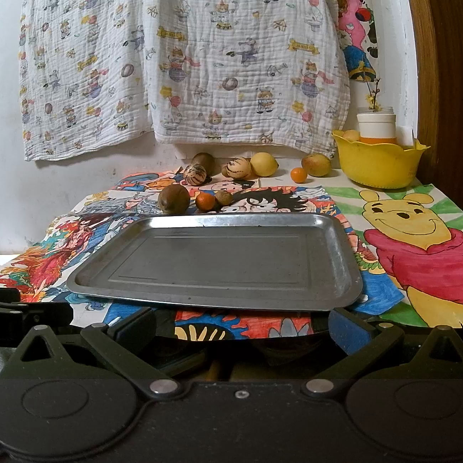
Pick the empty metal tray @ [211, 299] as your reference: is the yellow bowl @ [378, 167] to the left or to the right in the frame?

right

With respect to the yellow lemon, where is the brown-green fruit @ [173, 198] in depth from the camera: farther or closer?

closer

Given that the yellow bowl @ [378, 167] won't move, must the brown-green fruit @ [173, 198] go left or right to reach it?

right

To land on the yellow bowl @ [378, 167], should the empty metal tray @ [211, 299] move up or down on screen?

up

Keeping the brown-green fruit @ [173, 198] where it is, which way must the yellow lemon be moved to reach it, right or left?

left

